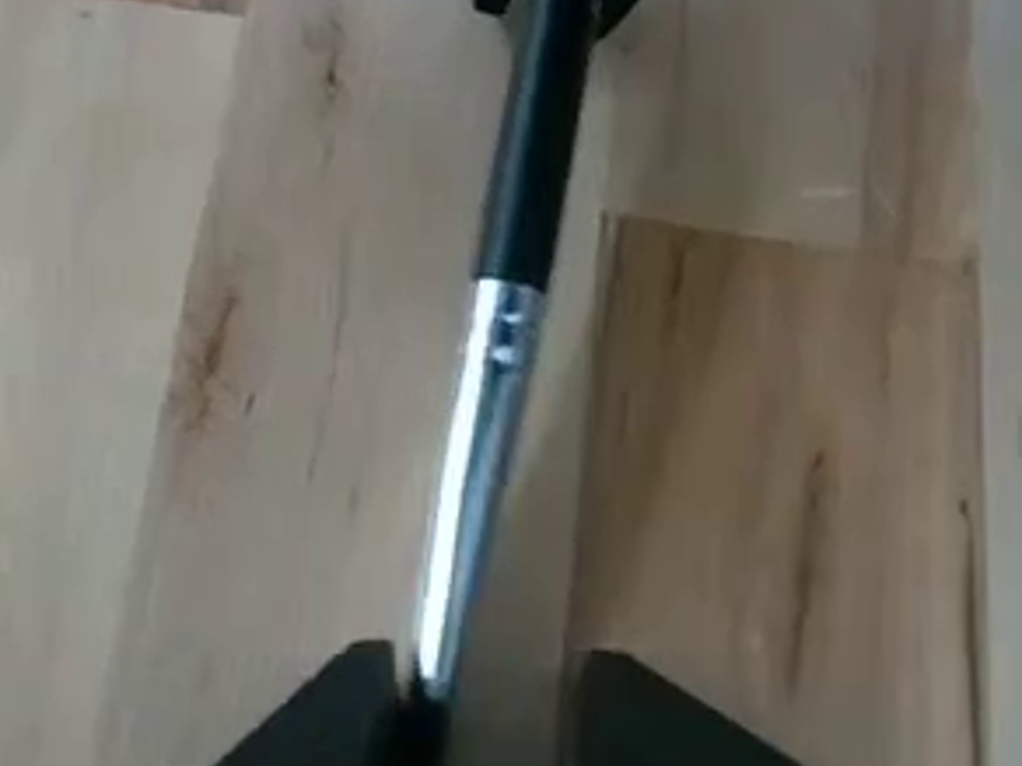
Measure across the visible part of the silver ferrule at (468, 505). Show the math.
Real size: about 4.0 cm
Edge pixels: (432, 696), (512, 284)
Size in the image = sqrt((512 - 432)^2 + (696 - 284)^2) = 420 px
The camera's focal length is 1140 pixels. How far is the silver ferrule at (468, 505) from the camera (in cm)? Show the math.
Distance = focal length * real size / size in the image = 1140 * 4.0 / 420 = 10.9 cm
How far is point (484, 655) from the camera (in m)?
0.112
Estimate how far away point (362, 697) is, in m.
0.090
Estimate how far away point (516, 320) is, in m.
0.107
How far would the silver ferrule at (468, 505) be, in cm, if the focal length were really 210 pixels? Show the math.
Distance = focal length * real size / size in the image = 210 * 4.0 / 420 = 2.0 cm
